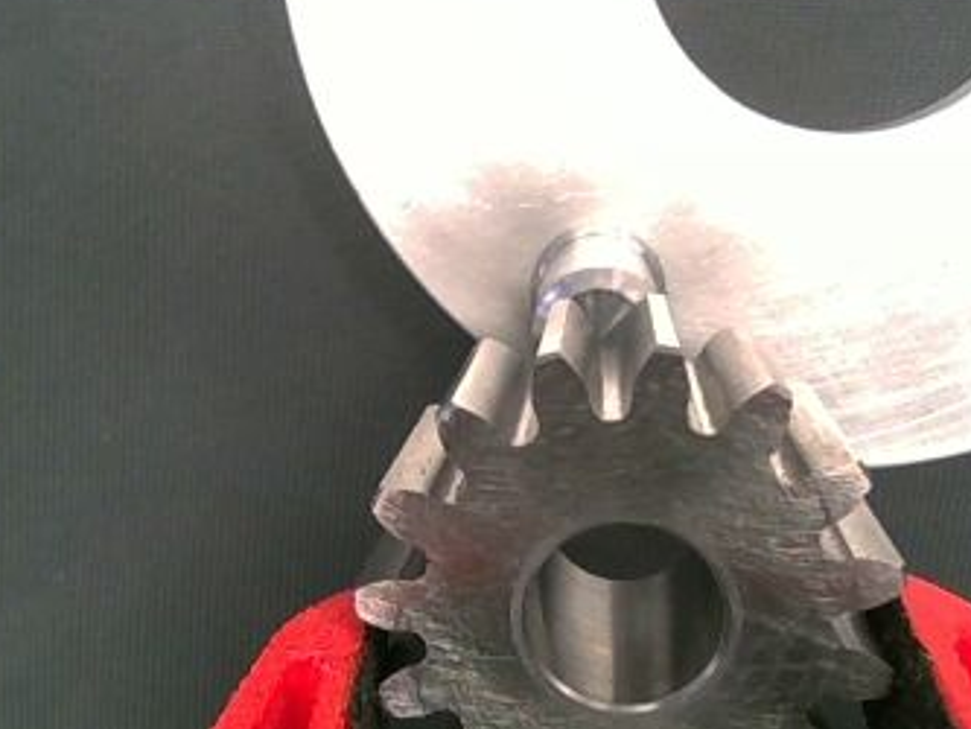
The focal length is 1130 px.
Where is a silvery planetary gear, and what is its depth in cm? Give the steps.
Position in the image: (567, 438)
Opposite edges: (403, 447), (821, 701)
Apparent span = sqrt((821 - 403)**2 + (701 - 447)**2) = 489 px
Actual span ~ 3.7 cm
Depth = focal length * actual span / apparent span = 1130 * 3.7 / 489 = 8.6 cm
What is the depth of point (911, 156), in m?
0.13
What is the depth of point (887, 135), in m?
0.13
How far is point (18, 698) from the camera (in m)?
0.17
